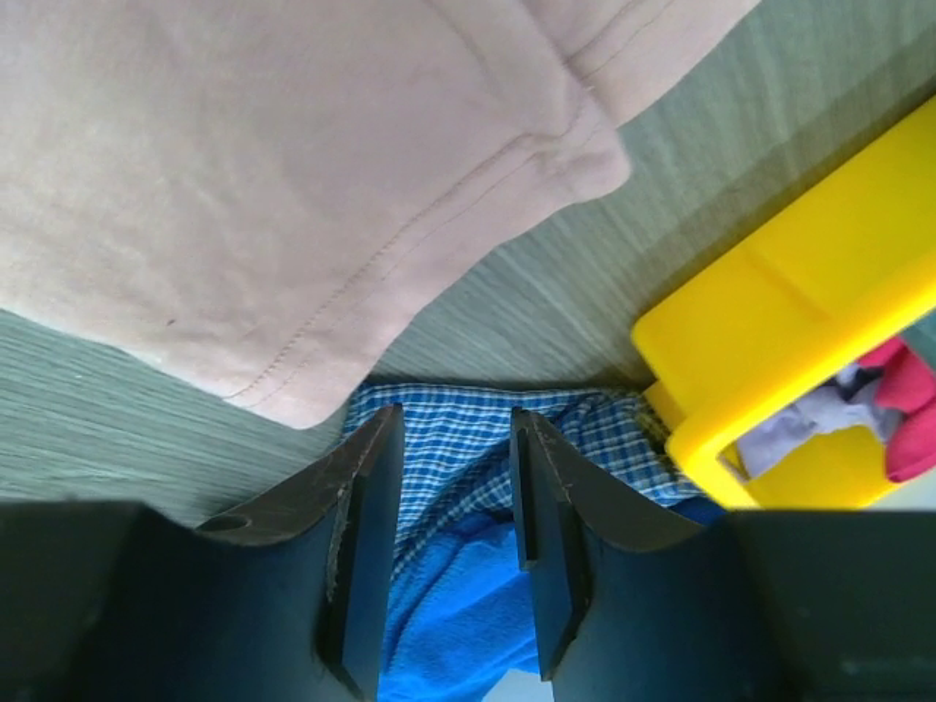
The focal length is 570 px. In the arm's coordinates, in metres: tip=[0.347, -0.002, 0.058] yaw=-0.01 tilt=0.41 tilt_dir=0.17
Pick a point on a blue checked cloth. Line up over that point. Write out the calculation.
Blue checked cloth: at (457, 468)
Where the gripper would land: (414, 330)
Offset right in the image ≈ 0.011 m
Offset up in the image ≈ -0.075 m
Image right, in the arm's axes = (cos(yaw), sin(yaw)) = (cos(-0.01), sin(-0.01)) = (1.000, -0.010)
Image up, in the arm's axes = (-sin(yaw), cos(yaw)) = (0.010, 1.000)
Move = offset right × image right + offset up × image up = 0.011 × (1.000, -0.010) + (-0.075) × (0.010, 1.000) = (0.010, -0.075) m
Target = tip + move = (0.347, -0.002) + (0.010, -0.075) = (0.357, -0.077) m
Distance to move = √(0.010² + (-0.075)²) = 0.076 m
Already lined up (within 0.02 m)? 0.076 ≥ 0.02, so no
